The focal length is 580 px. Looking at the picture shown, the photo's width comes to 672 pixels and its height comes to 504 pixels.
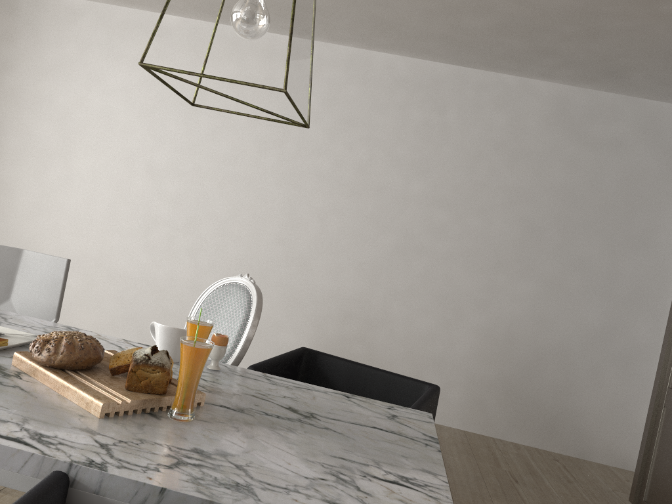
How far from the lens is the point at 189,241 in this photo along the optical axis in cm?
408

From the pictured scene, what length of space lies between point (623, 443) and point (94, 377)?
3583 millimetres

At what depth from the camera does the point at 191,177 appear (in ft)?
13.4

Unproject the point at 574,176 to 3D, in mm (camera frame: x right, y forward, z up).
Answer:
(1565, 3818, 497)

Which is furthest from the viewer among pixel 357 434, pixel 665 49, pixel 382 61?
pixel 382 61

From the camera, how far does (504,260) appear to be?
12.6 ft

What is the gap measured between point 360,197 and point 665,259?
2012mm

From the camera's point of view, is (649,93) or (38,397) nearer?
(38,397)

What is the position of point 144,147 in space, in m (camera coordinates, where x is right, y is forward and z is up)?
(-1.36, 4.13, 0.74)

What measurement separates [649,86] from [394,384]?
2694mm

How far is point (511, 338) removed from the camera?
12.6 ft

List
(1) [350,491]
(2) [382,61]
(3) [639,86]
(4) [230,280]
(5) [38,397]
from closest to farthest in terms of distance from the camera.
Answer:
1. (1) [350,491]
2. (5) [38,397]
3. (4) [230,280]
4. (3) [639,86]
5. (2) [382,61]

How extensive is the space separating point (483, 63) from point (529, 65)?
28 cm

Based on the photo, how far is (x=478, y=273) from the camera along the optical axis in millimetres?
3867

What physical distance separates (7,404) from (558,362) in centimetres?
345

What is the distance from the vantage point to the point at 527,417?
381 centimetres

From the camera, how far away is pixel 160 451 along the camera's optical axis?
1008mm

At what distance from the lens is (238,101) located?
1.30 meters

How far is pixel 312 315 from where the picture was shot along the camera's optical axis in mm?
3977

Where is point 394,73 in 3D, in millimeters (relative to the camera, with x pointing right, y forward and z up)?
(399, 3952, 1210)

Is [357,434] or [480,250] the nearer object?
[357,434]

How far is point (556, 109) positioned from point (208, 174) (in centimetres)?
239
